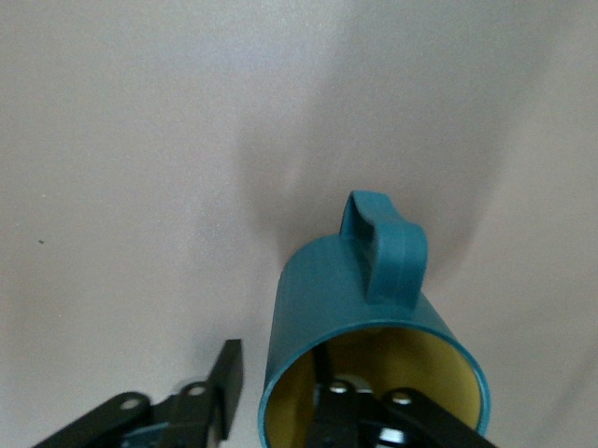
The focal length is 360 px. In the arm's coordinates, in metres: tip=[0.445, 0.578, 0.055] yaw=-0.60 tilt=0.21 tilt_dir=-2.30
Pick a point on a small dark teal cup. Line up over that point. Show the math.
Small dark teal cup: pixel (349, 294)
Spot straight below the gripper: (277, 356)
Error right in the image ≈ 0.029 m
Error up in the image ≈ 0.045 m
Image right, in the arm's axes = (cos(yaw), sin(yaw)) = (cos(-0.60), sin(-0.60)) = (0.825, -0.565)
Image up, in the arm's axes = (-sin(yaw), cos(yaw)) = (0.565, 0.825)
Move = error right · image right + error up · image up = 0.029 · (0.825, -0.565) + 0.045 · (0.565, 0.825) = (0.049, 0.021) m
New position = tip + move = (0.445, 0.578) + (0.049, 0.021) = (0.494, 0.599) m
Length of the move = √(0.049² + 0.021²) = 0.053 m
Lined up before moving (within 0.02 m)? 0.053 ≥ 0.02, so no
